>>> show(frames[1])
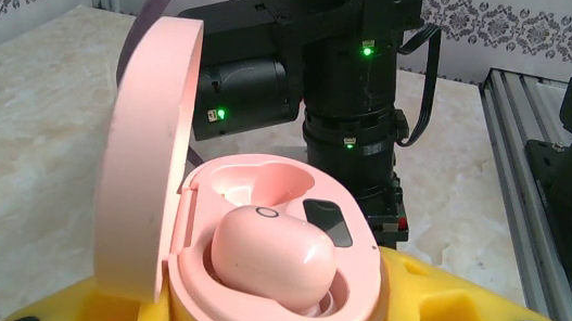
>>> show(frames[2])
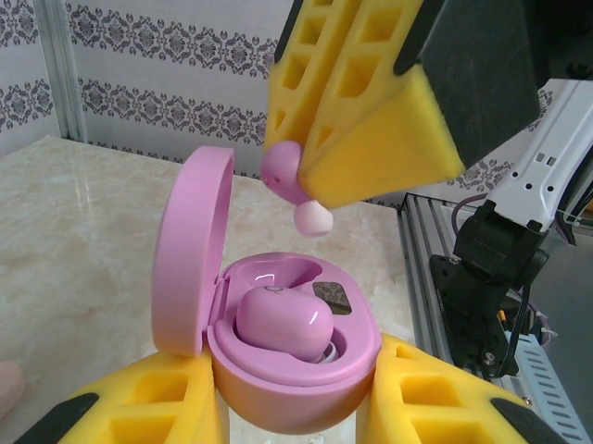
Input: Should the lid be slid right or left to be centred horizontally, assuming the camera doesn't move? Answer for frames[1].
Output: right
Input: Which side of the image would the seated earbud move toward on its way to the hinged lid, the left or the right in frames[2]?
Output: left
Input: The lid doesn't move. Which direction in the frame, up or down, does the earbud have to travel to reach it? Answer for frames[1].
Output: up
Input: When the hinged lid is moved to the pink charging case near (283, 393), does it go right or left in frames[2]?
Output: right
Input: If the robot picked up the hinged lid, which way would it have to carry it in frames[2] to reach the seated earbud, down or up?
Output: down
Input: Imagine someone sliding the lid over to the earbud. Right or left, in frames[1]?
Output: right
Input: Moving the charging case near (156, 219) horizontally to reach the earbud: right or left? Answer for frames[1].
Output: right
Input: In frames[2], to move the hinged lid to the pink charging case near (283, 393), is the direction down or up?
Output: down
